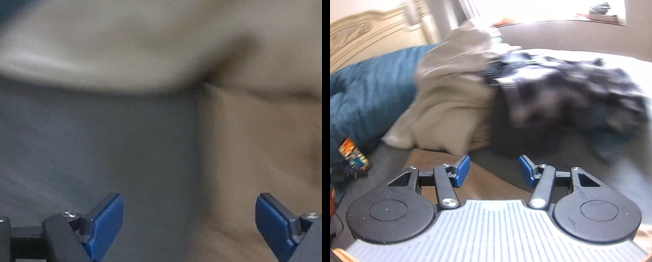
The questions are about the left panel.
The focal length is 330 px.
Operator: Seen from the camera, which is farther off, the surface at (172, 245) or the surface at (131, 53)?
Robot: surface at (131, 53)
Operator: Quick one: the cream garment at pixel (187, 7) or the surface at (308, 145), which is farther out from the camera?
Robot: cream garment at pixel (187, 7)
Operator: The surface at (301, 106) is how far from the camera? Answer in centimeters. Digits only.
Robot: 28.5
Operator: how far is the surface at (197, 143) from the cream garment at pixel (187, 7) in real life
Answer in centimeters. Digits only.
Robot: 12.9
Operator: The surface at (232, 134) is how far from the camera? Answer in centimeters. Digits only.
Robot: 26.0
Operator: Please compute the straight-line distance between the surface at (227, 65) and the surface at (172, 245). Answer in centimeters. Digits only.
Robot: 16.4
